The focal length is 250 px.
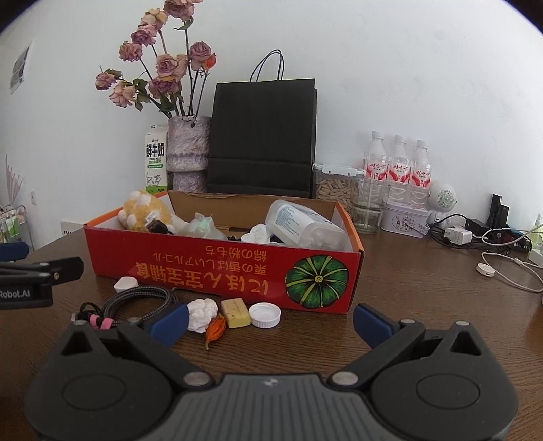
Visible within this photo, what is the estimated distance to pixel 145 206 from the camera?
27.6 centimetres

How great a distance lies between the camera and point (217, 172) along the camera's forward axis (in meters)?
0.591

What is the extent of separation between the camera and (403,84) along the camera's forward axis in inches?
19.66

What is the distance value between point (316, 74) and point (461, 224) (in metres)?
0.572

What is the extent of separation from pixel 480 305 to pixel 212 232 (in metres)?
0.377

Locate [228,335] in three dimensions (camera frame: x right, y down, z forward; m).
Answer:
(-0.039, 0.080, 0.212)

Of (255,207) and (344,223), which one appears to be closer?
(344,223)

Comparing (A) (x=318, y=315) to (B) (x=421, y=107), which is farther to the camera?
(B) (x=421, y=107)

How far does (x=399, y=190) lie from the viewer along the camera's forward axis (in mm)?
560

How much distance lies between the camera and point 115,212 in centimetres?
31.3

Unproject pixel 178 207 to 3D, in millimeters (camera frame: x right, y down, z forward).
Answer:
(-185, -74, 467)

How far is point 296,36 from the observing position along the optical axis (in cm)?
51.3

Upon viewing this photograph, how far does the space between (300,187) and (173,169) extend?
328mm

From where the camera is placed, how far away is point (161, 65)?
16.56 inches

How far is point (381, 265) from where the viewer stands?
36.0cm

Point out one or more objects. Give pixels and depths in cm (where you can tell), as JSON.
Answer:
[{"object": "orange dried flower", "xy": [217, 328], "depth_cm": 20.2}, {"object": "wooden table", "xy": [408, 306], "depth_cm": 26.0}, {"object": "red cardboard box", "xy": [217, 268], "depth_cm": 24.1}, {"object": "coiled braided cable", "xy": [136, 302]}, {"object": "white plastic pack", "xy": [302, 227], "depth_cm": 26.1}, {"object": "white bottle cap", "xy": [264, 314], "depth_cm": 22.8}]

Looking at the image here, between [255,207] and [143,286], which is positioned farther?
[255,207]

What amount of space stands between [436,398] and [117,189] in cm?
102.3
